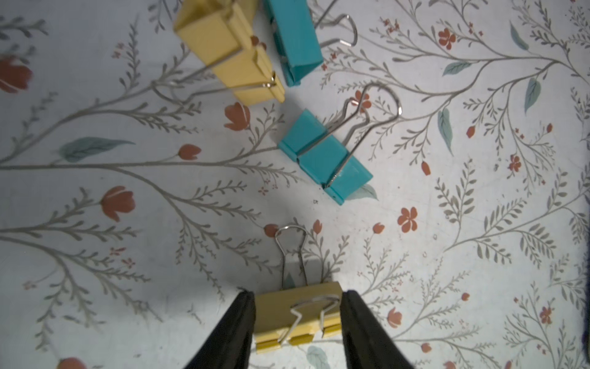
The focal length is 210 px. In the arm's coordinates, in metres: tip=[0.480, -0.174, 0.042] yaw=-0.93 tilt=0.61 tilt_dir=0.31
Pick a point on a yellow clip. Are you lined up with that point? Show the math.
Yellow clip: pixel (296, 319)
Going straight down, the gripper lands at: (288, 288)
Gap right in the image ≈ 0.002 m
Gap up in the image ≈ -0.010 m
Image right, in the arm's axes = (cos(yaw), sin(yaw)) = (cos(-0.93), sin(-0.93)) = (0.598, -0.802)
Image up, in the arm's axes = (-sin(yaw), cos(yaw)) = (0.802, 0.598)
Move = gap right * image right + gap up * image up = 0.002 * (0.598, -0.802) + (-0.010) * (0.802, 0.598) = (-0.007, -0.008) m
Goal = tip + move = (0.480, -0.174) + (-0.007, -0.008) = (0.473, -0.182) m
Length of the move = sqrt((-0.007)^2 + (-0.008)^2) = 0.011 m
Lined up (within 0.02 m)? 0.011 < 0.02, so yes
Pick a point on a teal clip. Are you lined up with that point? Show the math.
Teal clip: pixel (322, 156)
Going straight down, the gripper lands at: (288, 288)
Gap right in the image ≈ 0.018 m
Gap up in the image ≈ 0.066 m
Image right, in the arm's axes = (cos(yaw), sin(yaw)) = (cos(-0.93), sin(-0.93)) = (0.598, -0.802)
Image up, in the arm's axes = (-sin(yaw), cos(yaw)) = (0.802, 0.598)
Move = gap right * image right + gap up * image up = 0.018 * (0.598, -0.802) + 0.066 * (0.802, 0.598) = (0.064, 0.025) m
Goal = tip + move = (0.480, -0.174) + (0.064, 0.025) = (0.544, -0.149) m
Length of the move = sqrt(0.064^2 + 0.025^2) = 0.069 m
Lined up (within 0.02 m)? 0.069 >= 0.02, so no
